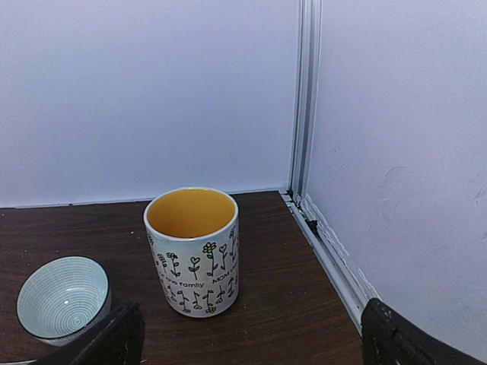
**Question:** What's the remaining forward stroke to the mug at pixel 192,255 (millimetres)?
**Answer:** Roughly 98 millimetres

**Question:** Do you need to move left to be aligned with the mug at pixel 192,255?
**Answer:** Yep

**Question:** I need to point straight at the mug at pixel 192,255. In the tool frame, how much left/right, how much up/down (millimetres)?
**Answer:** 47 millimetres to the left / 50 millimetres down

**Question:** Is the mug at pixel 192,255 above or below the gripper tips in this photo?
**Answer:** Above

